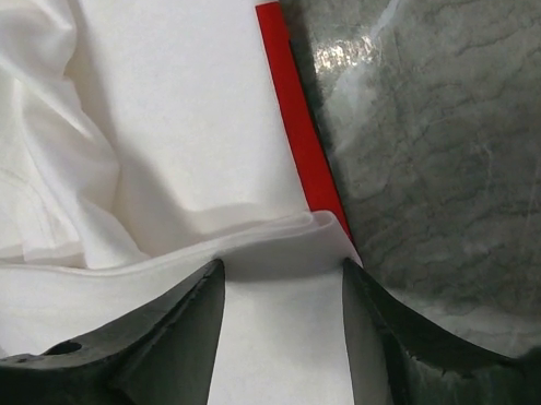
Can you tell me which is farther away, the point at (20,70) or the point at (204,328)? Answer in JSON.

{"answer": "point at (20,70)"}

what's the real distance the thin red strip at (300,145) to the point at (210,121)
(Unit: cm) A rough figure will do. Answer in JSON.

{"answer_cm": 3}

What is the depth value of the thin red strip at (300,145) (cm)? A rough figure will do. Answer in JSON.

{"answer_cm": 14}

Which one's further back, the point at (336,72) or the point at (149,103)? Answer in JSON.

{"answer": "point at (149,103)"}

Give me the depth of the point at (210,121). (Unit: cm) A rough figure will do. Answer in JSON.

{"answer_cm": 15}

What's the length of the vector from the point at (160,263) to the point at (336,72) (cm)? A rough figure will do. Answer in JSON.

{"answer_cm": 9}

